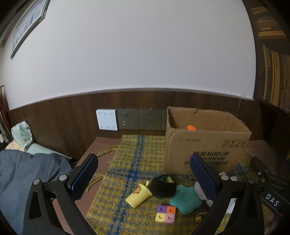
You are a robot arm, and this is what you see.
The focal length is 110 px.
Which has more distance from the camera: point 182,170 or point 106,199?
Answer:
Point 182,170.
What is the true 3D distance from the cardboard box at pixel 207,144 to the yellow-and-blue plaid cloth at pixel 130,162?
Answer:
About 23.1 centimetres.
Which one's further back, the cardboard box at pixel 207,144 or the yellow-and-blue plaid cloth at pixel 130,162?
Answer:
The yellow-and-blue plaid cloth.
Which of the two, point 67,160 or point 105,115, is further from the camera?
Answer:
Point 67,160.
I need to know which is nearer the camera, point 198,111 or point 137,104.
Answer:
Point 198,111.
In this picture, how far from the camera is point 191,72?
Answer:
About 35.2 centimetres.
